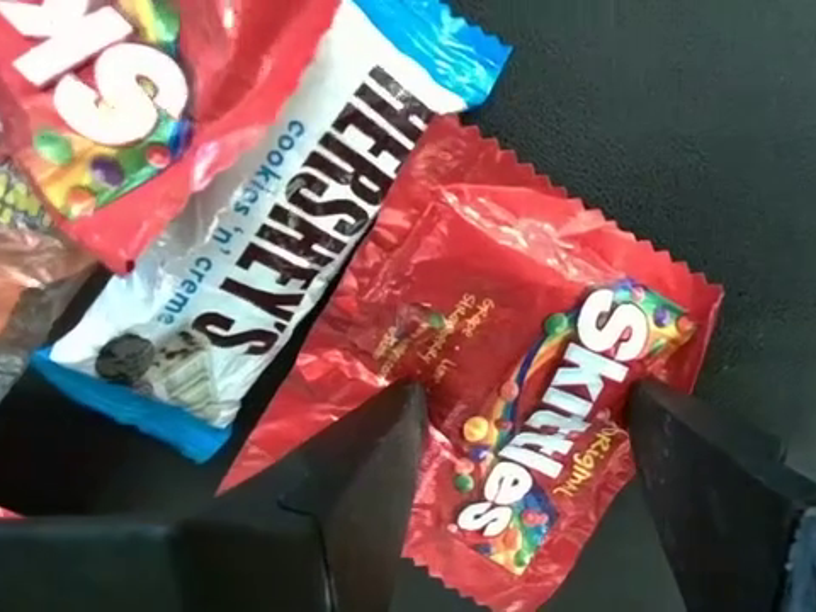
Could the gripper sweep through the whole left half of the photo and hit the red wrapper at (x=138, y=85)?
yes
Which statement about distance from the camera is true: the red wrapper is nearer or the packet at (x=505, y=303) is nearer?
the red wrapper is nearer
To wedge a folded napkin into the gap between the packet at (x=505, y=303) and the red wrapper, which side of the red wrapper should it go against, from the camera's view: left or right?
right
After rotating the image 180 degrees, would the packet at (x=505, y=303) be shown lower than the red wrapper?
no
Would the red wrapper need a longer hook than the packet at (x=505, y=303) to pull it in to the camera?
no
